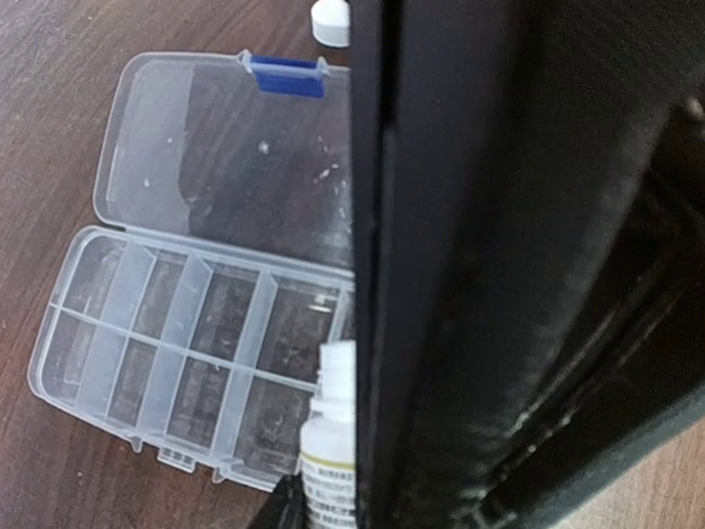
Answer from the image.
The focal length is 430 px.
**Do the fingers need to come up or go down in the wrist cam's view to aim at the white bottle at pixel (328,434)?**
up

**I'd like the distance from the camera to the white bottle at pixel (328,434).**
0.079 metres

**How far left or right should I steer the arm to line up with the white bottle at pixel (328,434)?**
left by 0.010 metres

